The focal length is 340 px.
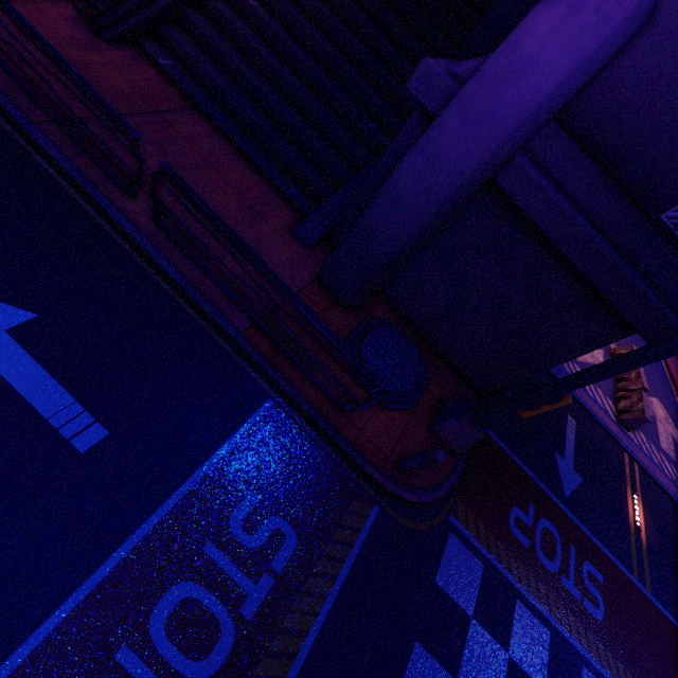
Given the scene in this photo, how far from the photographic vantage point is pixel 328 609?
4.77 meters

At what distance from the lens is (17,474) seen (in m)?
3.83

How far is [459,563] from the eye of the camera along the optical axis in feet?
20.2

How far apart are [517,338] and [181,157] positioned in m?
8.01

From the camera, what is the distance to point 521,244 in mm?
6125

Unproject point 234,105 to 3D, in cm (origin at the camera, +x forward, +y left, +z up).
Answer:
(823, 253, 567)

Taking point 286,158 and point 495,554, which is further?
point 286,158

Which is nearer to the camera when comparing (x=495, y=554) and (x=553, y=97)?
(x=553, y=97)

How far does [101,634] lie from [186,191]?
18.3 ft

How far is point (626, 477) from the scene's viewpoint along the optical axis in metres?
10.6

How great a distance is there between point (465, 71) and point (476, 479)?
24.9 feet

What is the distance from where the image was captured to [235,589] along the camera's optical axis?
434cm

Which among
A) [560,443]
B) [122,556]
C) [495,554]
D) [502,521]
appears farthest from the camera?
[560,443]

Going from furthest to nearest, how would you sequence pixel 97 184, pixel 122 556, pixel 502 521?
1. pixel 502 521
2. pixel 97 184
3. pixel 122 556

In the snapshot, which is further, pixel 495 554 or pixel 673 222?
pixel 495 554

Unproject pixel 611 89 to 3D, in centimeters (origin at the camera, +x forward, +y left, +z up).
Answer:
(485, -390, 357)

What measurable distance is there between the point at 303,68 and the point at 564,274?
8.04 m

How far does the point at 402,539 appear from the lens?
581 cm

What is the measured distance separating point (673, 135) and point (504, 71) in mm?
2628

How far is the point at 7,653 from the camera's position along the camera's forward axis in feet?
10.6

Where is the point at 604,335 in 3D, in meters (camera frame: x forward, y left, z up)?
(6.22, -4.87, 0.07)

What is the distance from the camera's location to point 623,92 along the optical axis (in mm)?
4812

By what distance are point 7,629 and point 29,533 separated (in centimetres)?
83
